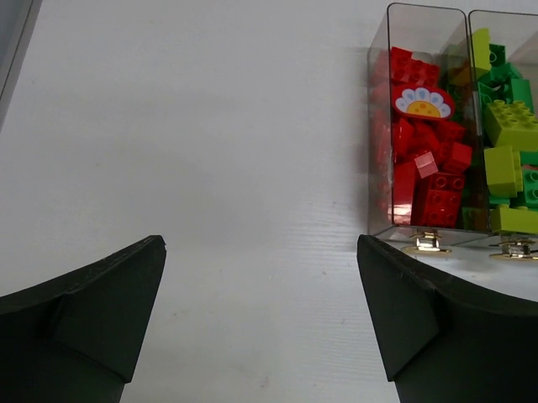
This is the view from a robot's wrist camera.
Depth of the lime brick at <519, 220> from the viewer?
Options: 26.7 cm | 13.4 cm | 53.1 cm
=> 26.7 cm
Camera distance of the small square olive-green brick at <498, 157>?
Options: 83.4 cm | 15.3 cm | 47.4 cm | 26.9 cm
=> 26.9 cm
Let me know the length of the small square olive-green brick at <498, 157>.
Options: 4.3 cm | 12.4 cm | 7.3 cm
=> 4.3 cm
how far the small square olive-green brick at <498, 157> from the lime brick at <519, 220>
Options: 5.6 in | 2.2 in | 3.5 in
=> 2.2 in
